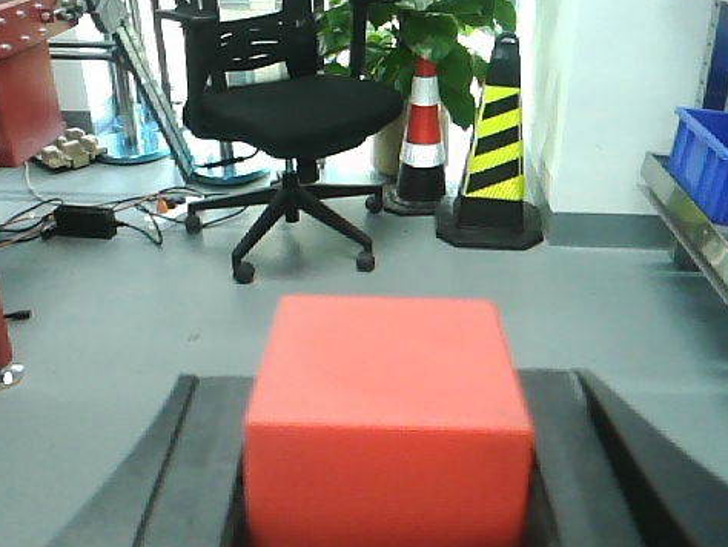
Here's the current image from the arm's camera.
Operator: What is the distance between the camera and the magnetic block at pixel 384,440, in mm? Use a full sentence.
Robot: The magnetic block at pixel 384,440 has a depth from the camera of 81 millimeters.
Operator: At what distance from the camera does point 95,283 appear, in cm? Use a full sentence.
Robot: The camera is separated from point 95,283 by 214.2 centimeters.
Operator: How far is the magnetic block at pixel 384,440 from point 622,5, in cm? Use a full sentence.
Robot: The real-world distance between the magnetic block at pixel 384,440 and point 622,5 is approximately 210.3 centimeters.
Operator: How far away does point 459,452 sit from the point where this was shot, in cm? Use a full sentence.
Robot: Along the camera's viewing axis, point 459,452 is 8.2 centimeters out.
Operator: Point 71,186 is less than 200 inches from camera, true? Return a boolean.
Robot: true
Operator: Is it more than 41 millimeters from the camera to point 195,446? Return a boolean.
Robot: true
